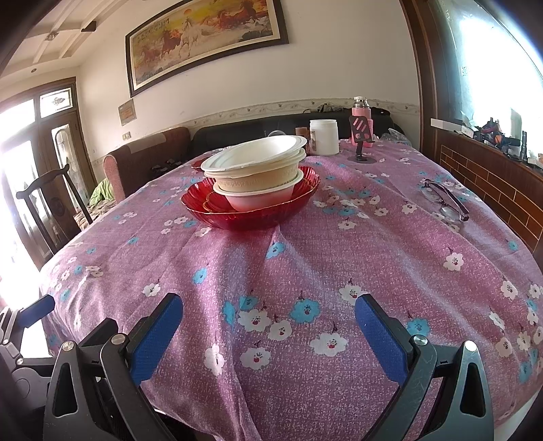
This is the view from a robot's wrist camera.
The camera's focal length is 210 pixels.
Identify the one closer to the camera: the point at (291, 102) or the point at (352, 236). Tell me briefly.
Should be the point at (352, 236).
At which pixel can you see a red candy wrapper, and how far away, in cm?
I can't spot any red candy wrapper.
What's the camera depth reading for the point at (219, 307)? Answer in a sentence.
I'd say 14.3 centimetres.
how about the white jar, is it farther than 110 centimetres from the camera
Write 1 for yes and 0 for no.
0
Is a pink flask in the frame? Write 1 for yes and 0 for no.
1
